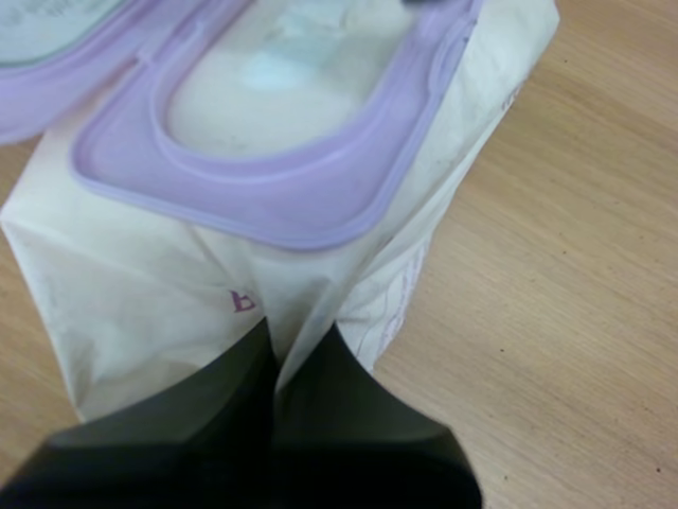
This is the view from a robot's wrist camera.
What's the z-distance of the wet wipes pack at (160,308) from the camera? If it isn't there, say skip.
14.9 centimetres.
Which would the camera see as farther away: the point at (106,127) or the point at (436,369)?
The point at (106,127).
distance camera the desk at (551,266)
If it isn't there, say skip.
16.8 centimetres.
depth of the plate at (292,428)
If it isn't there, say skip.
skip
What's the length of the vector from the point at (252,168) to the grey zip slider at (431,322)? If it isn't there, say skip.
skip
